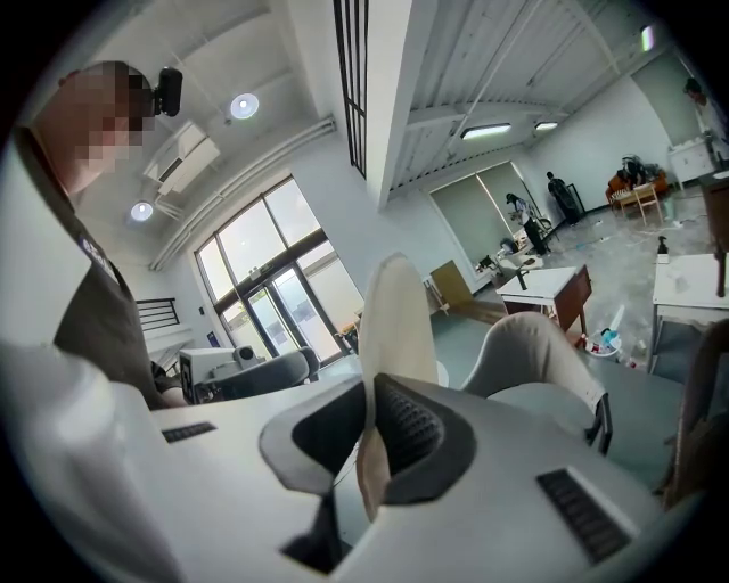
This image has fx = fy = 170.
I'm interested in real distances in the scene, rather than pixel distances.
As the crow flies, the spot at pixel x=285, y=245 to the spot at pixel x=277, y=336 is 2.1 m.
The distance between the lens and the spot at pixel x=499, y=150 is 3.4 m.
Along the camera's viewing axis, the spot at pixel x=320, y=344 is 3.6 m out.
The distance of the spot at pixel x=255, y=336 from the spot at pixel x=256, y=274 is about 1.4 m.
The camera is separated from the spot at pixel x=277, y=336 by 3.6 m.
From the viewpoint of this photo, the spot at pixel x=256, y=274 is 3.5 m away.
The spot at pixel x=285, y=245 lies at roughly 3.5 m from the camera.
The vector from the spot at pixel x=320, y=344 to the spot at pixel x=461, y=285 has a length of 3.3 m.
